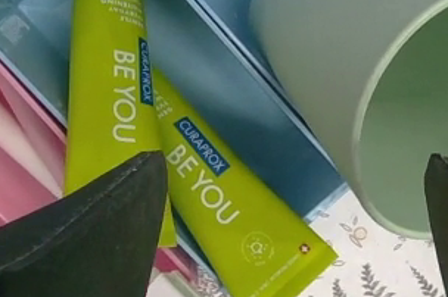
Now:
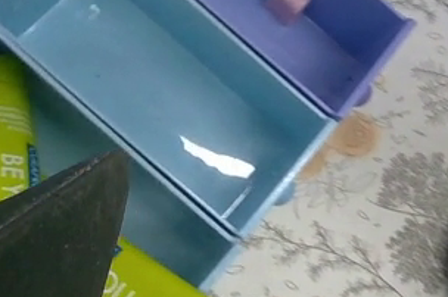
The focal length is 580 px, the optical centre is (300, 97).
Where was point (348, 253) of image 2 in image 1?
hidden
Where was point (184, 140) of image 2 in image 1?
hidden
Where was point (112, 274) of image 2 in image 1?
[222, 191]
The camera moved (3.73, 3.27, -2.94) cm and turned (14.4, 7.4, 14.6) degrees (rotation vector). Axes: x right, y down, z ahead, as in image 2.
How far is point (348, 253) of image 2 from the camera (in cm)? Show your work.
In image 1: hidden, so can't triangulate
Estimated depth ≈ 35.8 cm
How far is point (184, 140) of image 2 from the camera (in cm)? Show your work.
In image 1: hidden, so can't triangulate
Estimated depth ≈ 34.0 cm
